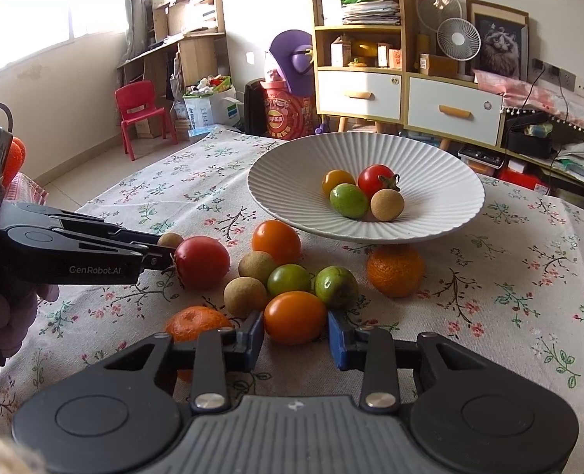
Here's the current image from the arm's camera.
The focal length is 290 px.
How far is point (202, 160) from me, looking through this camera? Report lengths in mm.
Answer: Looking through the camera, point (202, 160) is about 415 mm away.
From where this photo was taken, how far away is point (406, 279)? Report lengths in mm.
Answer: Point (406, 279) appears at a camera distance of 164 mm.
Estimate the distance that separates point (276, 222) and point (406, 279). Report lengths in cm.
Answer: From point (276, 222) to point (406, 279) it is 10.0 cm.
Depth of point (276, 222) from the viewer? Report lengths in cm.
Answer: The depth of point (276, 222) is 21.2 cm.
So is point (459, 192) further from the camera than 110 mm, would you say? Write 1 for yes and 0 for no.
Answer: 1
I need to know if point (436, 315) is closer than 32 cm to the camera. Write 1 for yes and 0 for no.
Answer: 1
